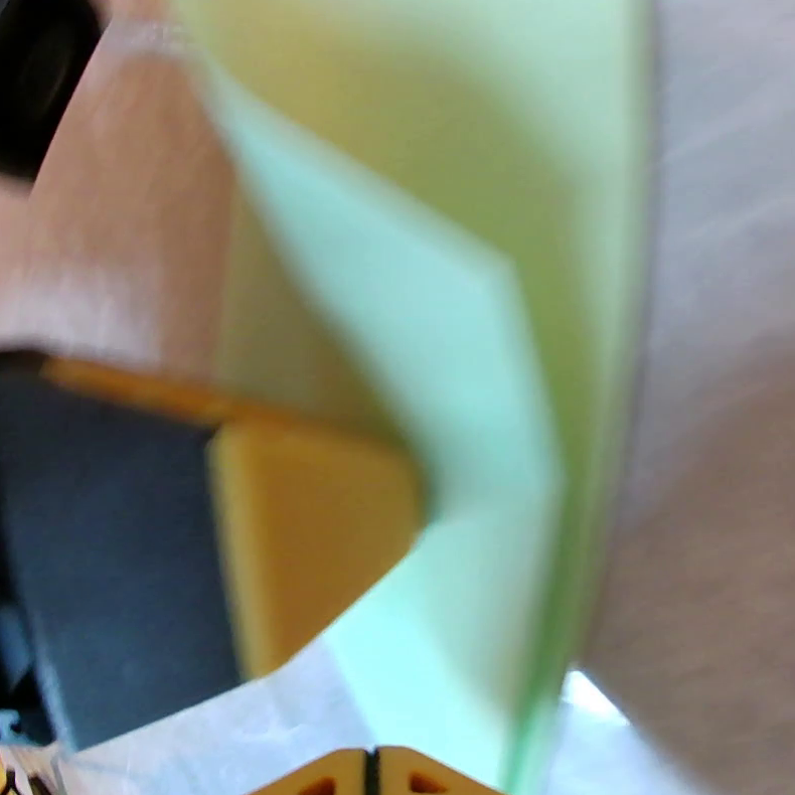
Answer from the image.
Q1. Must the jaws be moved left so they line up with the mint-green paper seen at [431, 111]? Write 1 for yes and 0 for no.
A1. 0

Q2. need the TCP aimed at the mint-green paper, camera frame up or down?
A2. up

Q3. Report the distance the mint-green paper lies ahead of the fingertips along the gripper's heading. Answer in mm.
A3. 62

